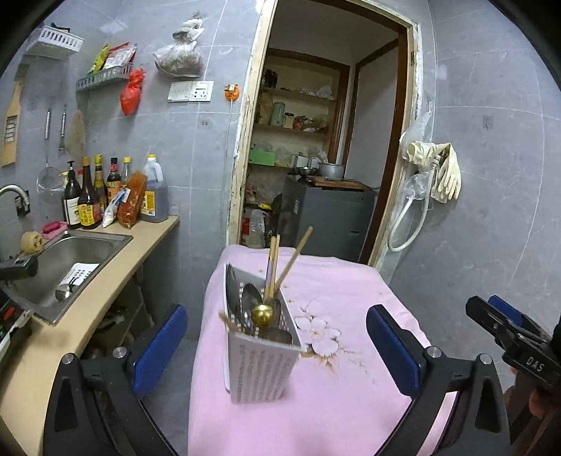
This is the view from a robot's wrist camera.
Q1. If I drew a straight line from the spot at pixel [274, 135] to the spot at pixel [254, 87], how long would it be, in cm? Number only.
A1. 137.4

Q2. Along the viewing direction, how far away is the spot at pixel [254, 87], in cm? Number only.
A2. 69.6

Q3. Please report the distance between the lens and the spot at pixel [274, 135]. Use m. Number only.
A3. 2.015

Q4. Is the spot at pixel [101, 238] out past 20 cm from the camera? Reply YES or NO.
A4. YES

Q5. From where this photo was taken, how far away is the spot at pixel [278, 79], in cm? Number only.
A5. 179.2

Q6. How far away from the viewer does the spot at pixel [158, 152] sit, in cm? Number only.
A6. 71.9

